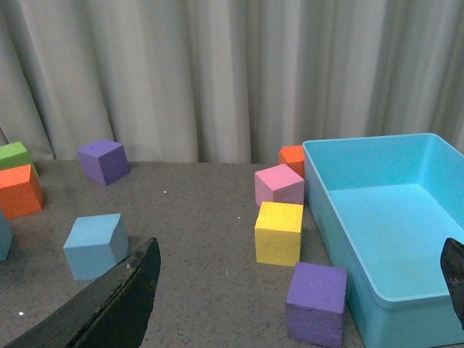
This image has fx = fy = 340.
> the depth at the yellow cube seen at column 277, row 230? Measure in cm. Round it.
44
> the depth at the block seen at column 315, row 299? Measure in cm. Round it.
35
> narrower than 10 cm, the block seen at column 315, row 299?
yes
